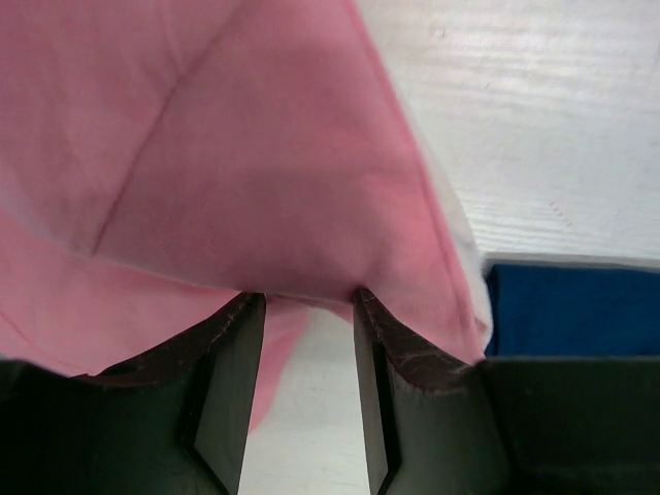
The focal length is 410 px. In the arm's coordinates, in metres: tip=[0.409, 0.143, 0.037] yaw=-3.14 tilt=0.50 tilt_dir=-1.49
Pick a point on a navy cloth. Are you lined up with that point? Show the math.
Navy cloth: pixel (551, 309)
Spot straight below the gripper: (310, 279)
Offset right in the image ≈ 0.102 m
Offset up in the image ≈ -0.016 m
Image right, in the arm's axes = (cos(yaw), sin(yaw)) = (cos(-3.14), sin(-3.14)) = (-1.000, -0.002)
Image up, in the arm's axes = (-sin(yaw), cos(yaw)) = (0.002, -1.000)
Move = offset right × image right + offset up × image up = 0.102 × (-1.000, -0.002) + (-0.016) × (0.002, -1.000) = (-0.102, 0.016) m
New position = tip + move = (0.409, 0.143) + (-0.102, 0.016) = (0.307, 0.159) m
Length of the move = √((-0.102)² + 0.016²) = 0.103 m
Lined up (within 0.02 m)? 0.103 ≥ 0.02, so no
